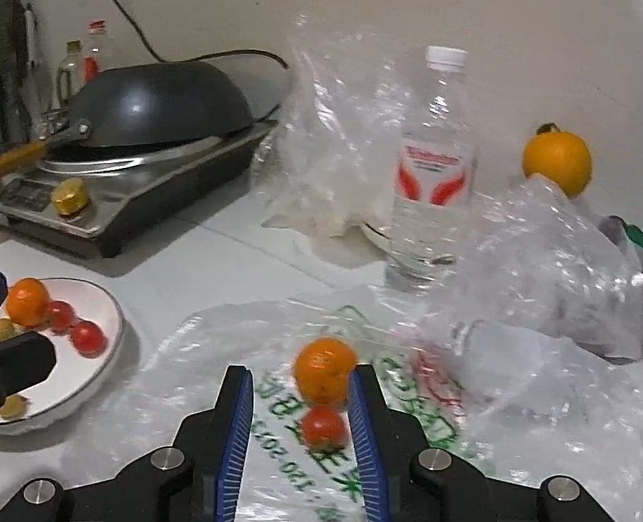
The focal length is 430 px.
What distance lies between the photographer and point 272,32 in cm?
65.6

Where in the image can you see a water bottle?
(431, 178)

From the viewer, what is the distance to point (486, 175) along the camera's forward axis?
621 millimetres

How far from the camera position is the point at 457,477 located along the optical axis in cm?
7.3

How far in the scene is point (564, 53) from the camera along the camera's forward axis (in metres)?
0.485

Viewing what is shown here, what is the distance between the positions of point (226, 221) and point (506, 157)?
41.6 cm

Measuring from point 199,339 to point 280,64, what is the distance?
0.559 metres

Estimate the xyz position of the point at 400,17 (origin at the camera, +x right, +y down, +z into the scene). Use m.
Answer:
(0.123, -0.364, 0.564)

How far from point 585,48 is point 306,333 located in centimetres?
54.2

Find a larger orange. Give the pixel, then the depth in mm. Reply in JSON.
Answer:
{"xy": [557, 161], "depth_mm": 460}

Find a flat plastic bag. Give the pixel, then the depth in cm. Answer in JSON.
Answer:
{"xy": [515, 436], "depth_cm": 22.5}

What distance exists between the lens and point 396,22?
1.871 ft

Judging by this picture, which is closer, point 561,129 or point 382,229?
point 382,229

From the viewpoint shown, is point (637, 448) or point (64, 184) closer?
point (637, 448)

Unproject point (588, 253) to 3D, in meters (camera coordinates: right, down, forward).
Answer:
(0.164, -0.005, 0.230)

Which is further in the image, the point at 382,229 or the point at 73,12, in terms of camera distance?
the point at 73,12

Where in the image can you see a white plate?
(99,360)

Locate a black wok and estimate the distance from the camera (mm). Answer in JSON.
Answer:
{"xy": [159, 108], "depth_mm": 513}

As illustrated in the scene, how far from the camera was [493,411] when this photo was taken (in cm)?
23.4

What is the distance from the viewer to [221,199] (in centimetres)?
59.4

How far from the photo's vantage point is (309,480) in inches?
9.13

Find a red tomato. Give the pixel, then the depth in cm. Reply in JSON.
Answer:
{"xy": [323, 426], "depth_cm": 24.4}

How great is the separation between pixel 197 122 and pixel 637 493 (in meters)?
0.600
